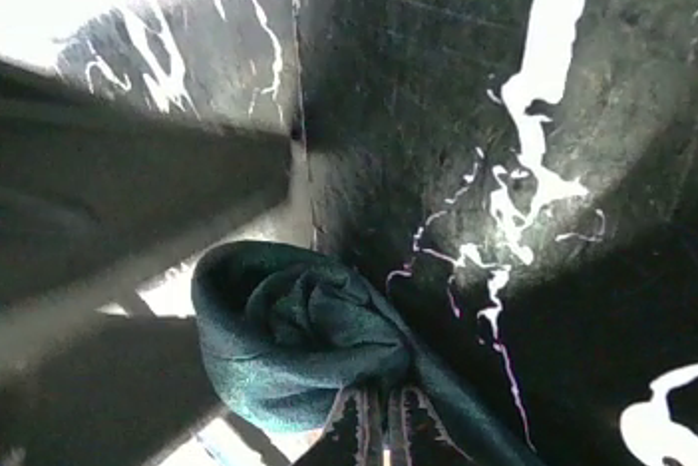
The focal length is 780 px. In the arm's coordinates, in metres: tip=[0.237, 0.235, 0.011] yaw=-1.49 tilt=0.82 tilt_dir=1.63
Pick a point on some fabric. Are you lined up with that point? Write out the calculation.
Fabric: at (297, 329)
Going straight down, the gripper lands at: (412, 370)
Error right in the picture ≈ -0.012 m
Error up in the picture ≈ 0.016 m
Picture right, in the arm's axes = (cos(yaw), sin(yaw)) = (cos(-1.49), sin(-1.49)) = (0.081, -0.997)
Picture up, in the arm's axes = (-sin(yaw), cos(yaw)) = (0.997, 0.081)
Move = error right × picture right + error up × picture up = -0.012 × (0.081, -0.997) + 0.016 × (0.997, 0.081) = (0.015, 0.013) m
Target = tip + move = (0.237, 0.235) + (0.015, 0.013) = (0.252, 0.248) m
Distance to move = √(0.015² + 0.013²) = 0.01985 m
Lined up (within 0.02 m)? 0.01985 < 0.02, so yes
